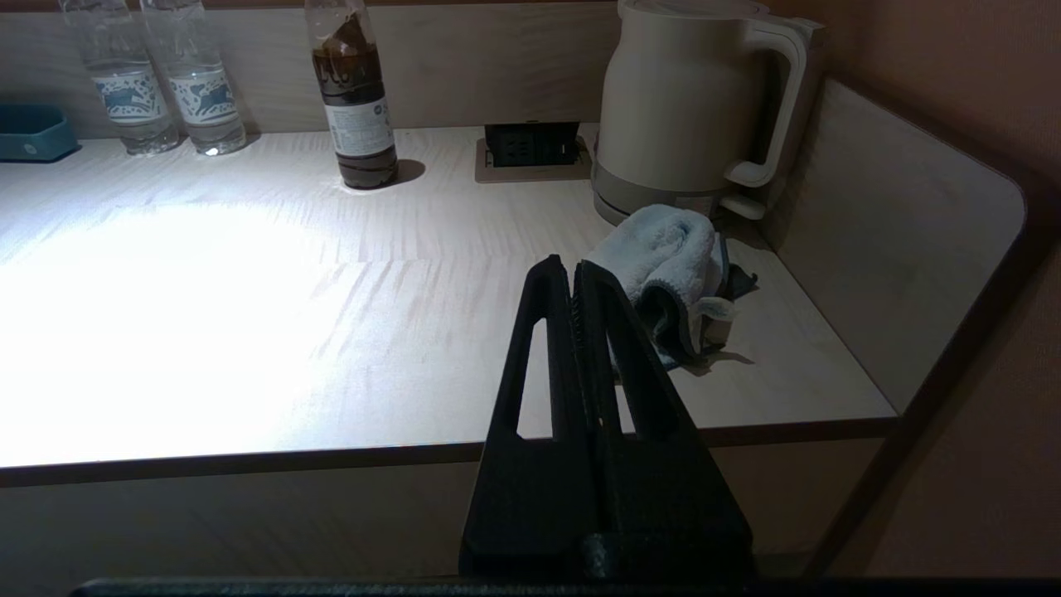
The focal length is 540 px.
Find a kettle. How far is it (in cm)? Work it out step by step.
Pixel: (686, 73)
Edge pixels: (602, 101), (802, 128)
Span in pixels = sqrt((802 - 602)^2 + (128 - 101)^2) = 202 px
Real span: about 17.0 cm
Depth = focal length * real span / span in pixels = 540 * 17.0 / 202 = 45.4 cm
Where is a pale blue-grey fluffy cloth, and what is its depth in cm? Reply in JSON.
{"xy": [661, 251], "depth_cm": 37.7}
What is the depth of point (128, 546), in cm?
35.7
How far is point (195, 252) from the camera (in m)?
0.48
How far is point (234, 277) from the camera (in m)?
0.46
